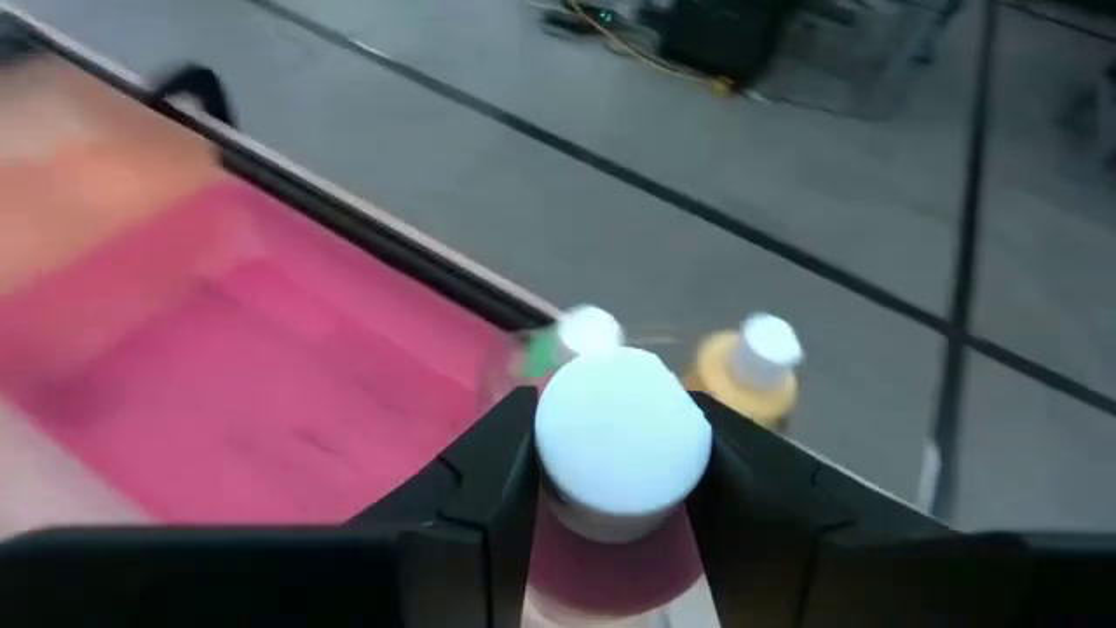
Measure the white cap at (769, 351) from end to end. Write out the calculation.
Actual size ~ 3.3 cm
Edge pixels: (758, 387), (779, 319)
Apparent size = sqrt((779 - 758)**2 + (387 - 319)**2) = 71 px
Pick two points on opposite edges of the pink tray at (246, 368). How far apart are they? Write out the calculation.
Actual size ~ 20.3 cm
Edge pixels: (150, 512), (315, 224)
Apparent size = sqrt((315 - 150)**2 + (512 - 224)**2) = 332 px
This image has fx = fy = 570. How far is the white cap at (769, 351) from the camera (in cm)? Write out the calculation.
Depth = focal length * actual size / apparent size = 570 * 3.3 / 71 = 26.5 cm
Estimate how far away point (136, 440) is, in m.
0.35
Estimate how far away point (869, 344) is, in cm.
175.1
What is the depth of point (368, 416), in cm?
38.3
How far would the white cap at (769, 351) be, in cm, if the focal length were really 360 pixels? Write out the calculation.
Depth = focal length * actual size / apparent size = 360 * 3.3 / 71 = 16.7 cm
